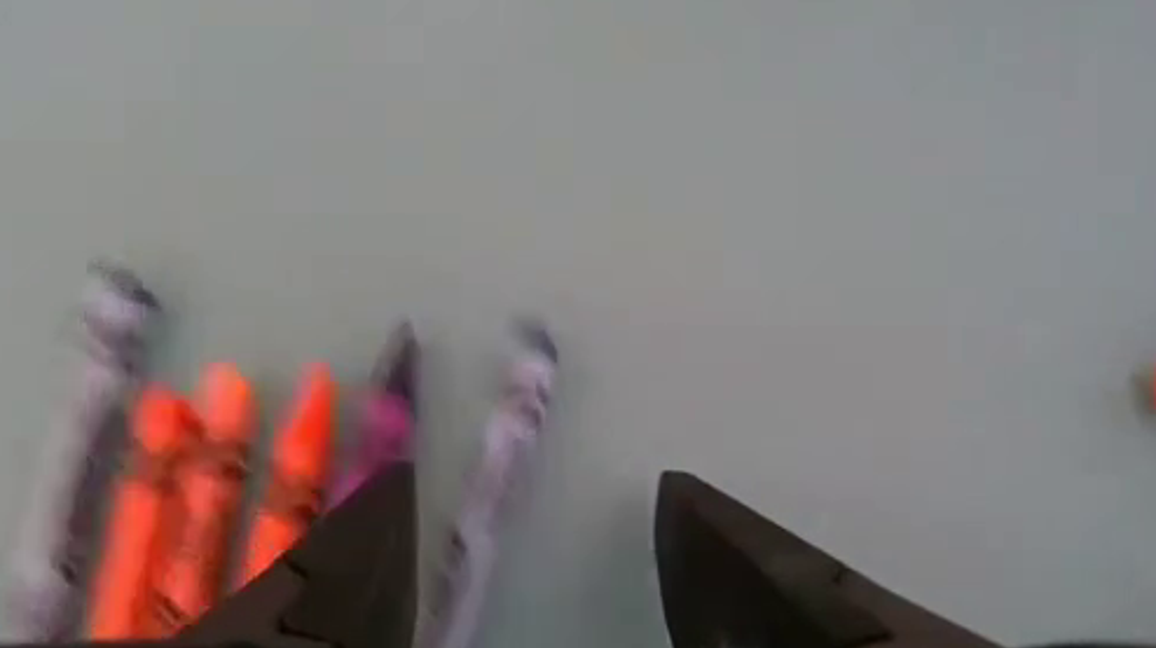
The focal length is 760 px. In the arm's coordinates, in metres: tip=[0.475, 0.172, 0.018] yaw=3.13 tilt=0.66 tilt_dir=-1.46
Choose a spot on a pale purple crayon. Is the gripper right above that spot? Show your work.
Pale purple crayon: pixel (485, 490)
Spot straight below the gripper: (549, 515)
Offset right in the image ≈ -0.009 m
Offset up in the image ≈ 0.003 m
Image right, in the arm's axes = (cos(yaw), sin(yaw)) = (cos(3.13), sin(3.13)) = (-1.000, 0.012)
Image up, in the arm's axes = (-sin(yaw), cos(yaw)) = (-0.012, -1.000)
Move = offset right × image right + offset up × image up = -0.009 × (-1.000, 0.012) + 0.003 × (-0.012, -1.000) = (0.009, -0.003) m
New position = tip + move = (0.475, 0.172) + (0.009, -0.003) = (0.484, 0.169) m
Length of the move = √(0.009² + (-0.003)²) = 0.009 m
Lined up (within 0.02 m)? 0.009 < 0.02, so yes
